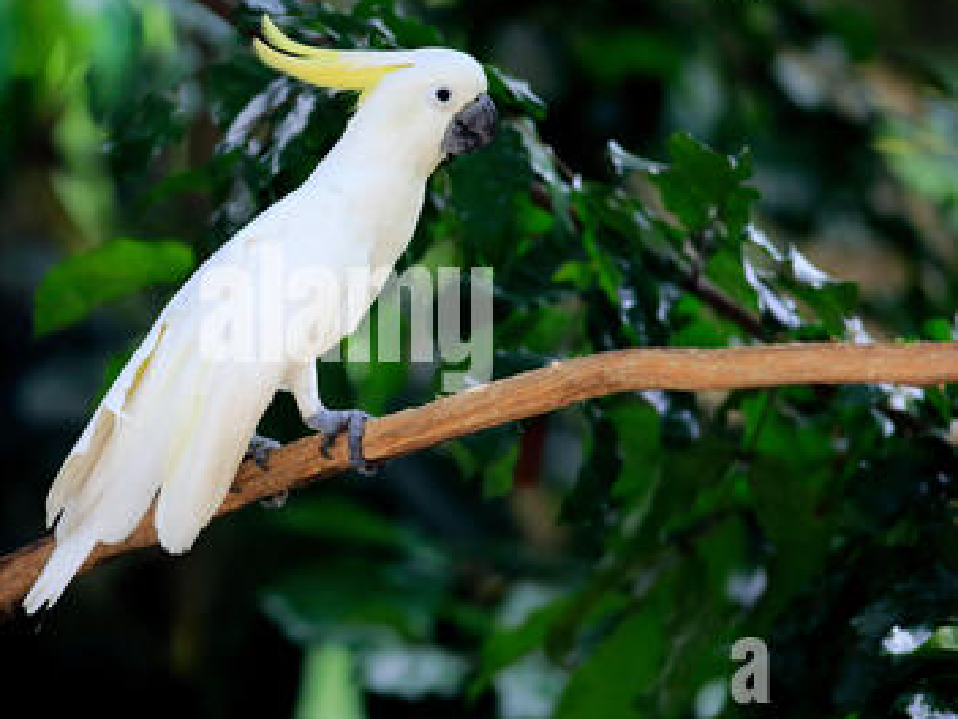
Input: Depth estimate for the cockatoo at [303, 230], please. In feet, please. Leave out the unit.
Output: 4.5
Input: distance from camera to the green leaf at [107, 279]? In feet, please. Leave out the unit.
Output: 5.4
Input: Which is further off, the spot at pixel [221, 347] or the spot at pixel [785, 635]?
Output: spot at pixel [785, 635]
